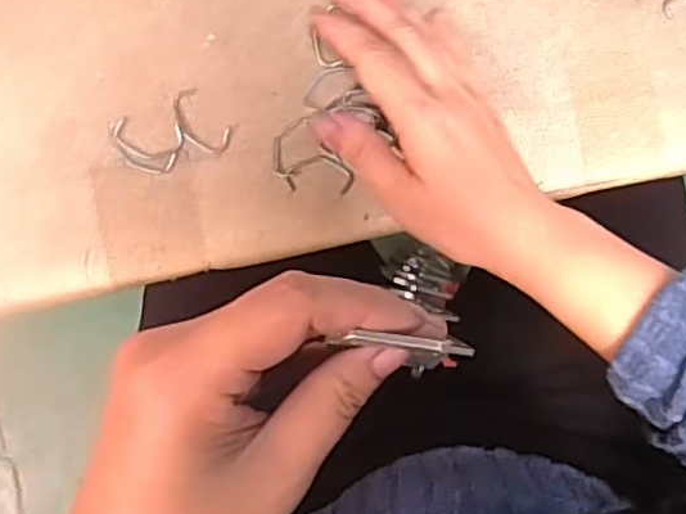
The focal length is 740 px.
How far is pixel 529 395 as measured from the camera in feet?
1.39

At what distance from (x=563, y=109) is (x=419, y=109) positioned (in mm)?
102

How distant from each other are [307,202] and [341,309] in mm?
172

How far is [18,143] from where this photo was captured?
0.39m

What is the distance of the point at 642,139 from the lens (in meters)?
0.37

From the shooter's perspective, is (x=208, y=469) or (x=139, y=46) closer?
(x=208, y=469)

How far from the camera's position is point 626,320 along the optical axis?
29.1 cm

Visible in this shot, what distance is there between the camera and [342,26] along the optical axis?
0.34 meters

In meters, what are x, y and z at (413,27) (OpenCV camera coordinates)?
(0.034, -0.110, 0.347)

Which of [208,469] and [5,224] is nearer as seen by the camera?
[208,469]

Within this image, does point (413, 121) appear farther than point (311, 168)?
No

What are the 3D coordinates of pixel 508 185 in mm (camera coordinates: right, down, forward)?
(74, -32, 320)

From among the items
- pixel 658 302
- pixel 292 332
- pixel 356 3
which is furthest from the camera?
pixel 356 3

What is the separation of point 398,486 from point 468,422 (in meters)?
0.10

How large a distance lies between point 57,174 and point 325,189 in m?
0.13

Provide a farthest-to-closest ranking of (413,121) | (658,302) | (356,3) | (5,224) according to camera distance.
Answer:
(5,224)
(356,3)
(413,121)
(658,302)

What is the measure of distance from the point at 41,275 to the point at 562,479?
10.51 inches

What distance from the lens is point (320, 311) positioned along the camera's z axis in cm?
21.2

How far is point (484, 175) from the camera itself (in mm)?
317

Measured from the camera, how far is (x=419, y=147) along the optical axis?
0.32 m

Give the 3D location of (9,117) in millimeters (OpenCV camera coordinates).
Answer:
(-156, -69, 388)

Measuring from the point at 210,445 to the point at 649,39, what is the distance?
30.1 centimetres

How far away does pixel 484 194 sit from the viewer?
1.040 ft
